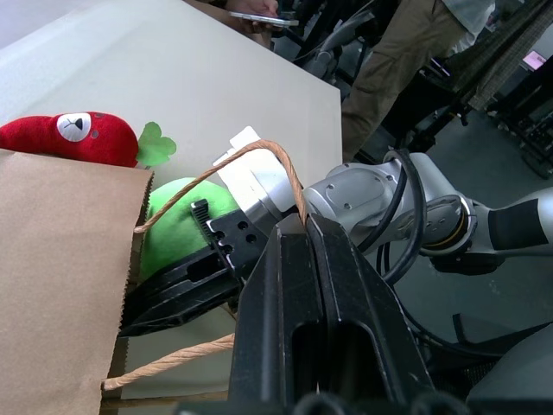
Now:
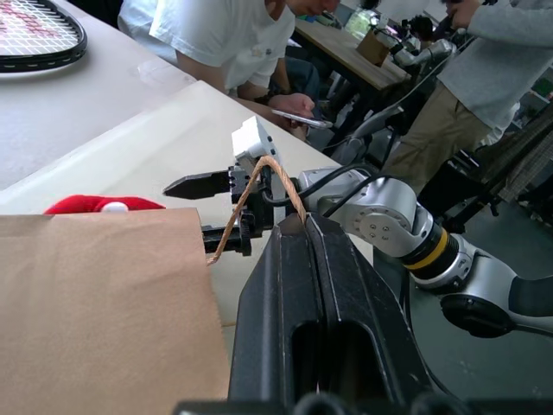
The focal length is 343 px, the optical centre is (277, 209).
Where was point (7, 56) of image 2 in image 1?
out of view
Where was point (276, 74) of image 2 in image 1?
out of view
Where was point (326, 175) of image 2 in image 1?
moved
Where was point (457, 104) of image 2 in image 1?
[434, 4]
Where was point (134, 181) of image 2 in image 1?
[67, 94]
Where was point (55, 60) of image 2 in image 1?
out of view
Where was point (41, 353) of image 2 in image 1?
out of view
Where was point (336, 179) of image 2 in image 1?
moved
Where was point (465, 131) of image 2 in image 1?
[438, 34]
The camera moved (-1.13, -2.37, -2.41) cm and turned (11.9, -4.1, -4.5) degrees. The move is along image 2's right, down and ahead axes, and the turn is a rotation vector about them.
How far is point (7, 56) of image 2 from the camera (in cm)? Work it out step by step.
Same point in image 1: out of view, so can't triangulate
Depth ≈ 38.5 cm
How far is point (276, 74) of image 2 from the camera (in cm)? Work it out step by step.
Same point in image 1: out of view, so can't triangulate
Depth ≈ 119.7 cm
